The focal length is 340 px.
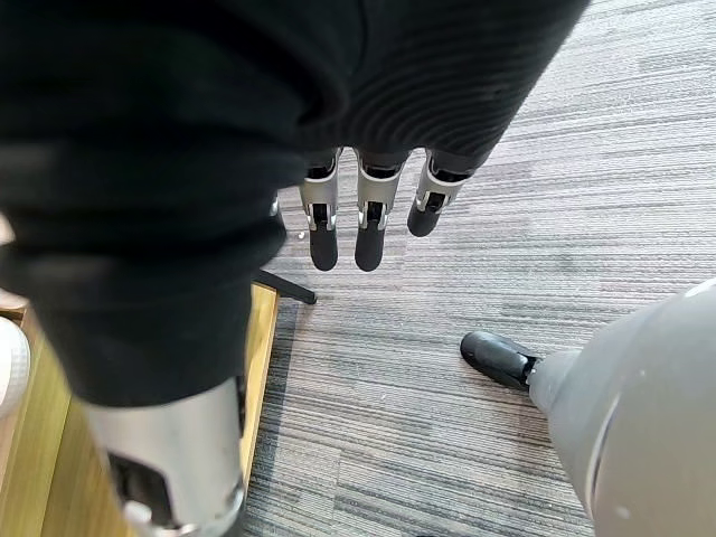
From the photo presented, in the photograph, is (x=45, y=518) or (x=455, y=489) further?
(x=455, y=489)

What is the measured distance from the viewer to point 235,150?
0.04 metres

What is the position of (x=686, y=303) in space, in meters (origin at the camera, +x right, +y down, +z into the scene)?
(0.136, 0.009, 0.135)

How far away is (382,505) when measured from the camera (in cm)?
56.1

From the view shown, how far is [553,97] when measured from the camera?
0.59 meters

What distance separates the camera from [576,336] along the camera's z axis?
505 millimetres

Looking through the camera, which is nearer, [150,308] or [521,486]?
[150,308]

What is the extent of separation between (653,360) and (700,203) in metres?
0.53

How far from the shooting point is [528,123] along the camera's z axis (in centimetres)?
60.0

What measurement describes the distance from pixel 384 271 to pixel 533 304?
25.8 cm

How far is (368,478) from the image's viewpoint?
0.58 metres

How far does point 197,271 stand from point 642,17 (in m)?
0.86

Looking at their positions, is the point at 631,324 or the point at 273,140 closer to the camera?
the point at 273,140

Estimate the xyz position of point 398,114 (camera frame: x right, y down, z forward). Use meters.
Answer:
(0.009, -0.031, 0.063)

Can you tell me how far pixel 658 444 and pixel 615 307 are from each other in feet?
1.50

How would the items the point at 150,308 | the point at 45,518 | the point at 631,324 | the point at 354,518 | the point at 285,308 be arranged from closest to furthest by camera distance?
1. the point at 150,308
2. the point at 631,324
3. the point at 45,518
4. the point at 354,518
5. the point at 285,308

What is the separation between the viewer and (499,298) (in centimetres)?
55.9

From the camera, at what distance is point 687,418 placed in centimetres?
11.8

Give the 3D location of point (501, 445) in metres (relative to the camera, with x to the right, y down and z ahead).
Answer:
(0.232, 0.251, 0.512)

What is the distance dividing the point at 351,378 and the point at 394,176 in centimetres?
55.4

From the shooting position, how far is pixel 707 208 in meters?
0.47

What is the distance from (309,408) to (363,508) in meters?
0.19

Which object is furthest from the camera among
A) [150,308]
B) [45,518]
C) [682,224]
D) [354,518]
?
[354,518]
